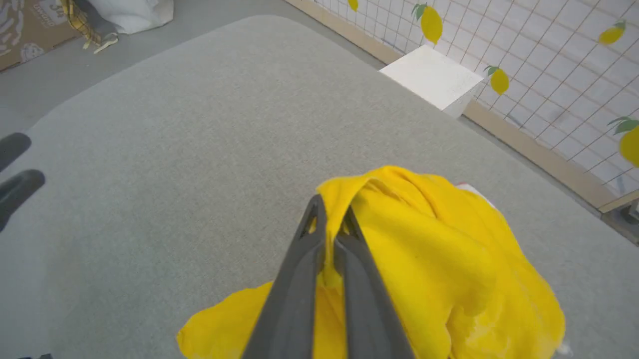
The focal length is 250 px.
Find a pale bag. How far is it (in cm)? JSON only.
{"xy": [130, 12], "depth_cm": 103.0}
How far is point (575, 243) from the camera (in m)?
0.233
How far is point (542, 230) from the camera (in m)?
0.238
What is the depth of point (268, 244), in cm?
23.0
